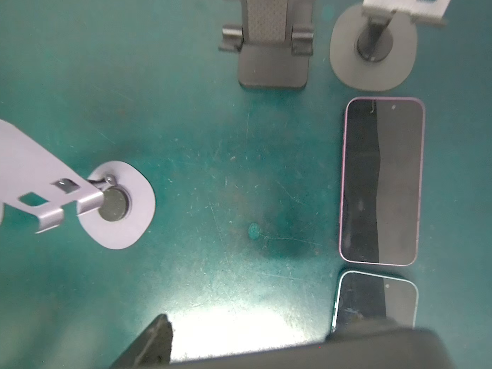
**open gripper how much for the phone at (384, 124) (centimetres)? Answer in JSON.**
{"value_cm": 7.5}

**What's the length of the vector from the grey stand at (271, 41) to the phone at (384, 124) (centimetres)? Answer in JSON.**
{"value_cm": 13.5}

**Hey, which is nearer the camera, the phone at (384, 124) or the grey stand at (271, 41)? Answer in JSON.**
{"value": "grey stand"}

